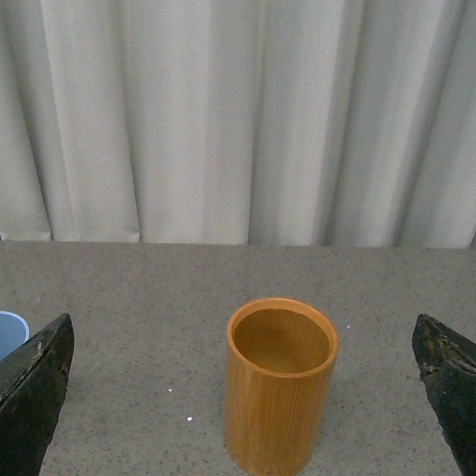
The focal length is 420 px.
From the hand camera, give the light brown wooden holder seen at x=282, y=341's vertical offset from the gripper centerline. Answer in a sentence.
Answer:
The up/down offset of the light brown wooden holder seen at x=282, y=341 from the tool axis, in the gripper's frame, is 18.3 cm down.
how far left or right do the fingers have to go to be in line with the light brown wooden holder seen at x=282, y=341
Answer in a sentence.
Answer:
Taken left-right from the claw, the light brown wooden holder seen at x=282, y=341 is located 5.9 cm right.
Say the depth of the light brown wooden holder seen at x=282, y=341. Answer in a sentence.
Answer:
The light brown wooden holder seen at x=282, y=341 sits 34.6 cm from the camera.
